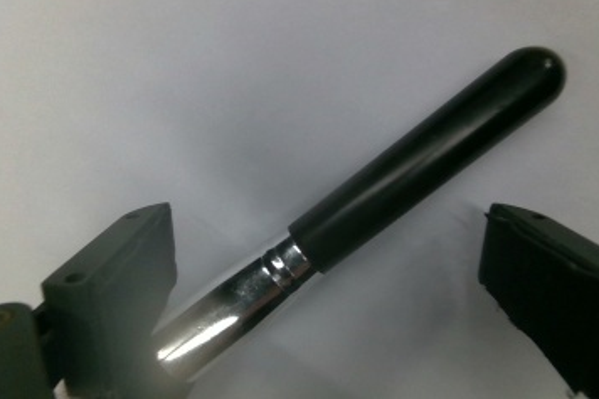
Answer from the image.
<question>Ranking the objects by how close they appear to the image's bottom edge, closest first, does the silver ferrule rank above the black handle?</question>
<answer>Yes.</answer>
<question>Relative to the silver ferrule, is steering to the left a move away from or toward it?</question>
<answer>Toward.</answer>
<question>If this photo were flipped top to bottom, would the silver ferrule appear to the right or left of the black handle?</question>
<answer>Left.</answer>
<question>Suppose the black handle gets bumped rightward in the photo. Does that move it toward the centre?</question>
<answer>No.</answer>
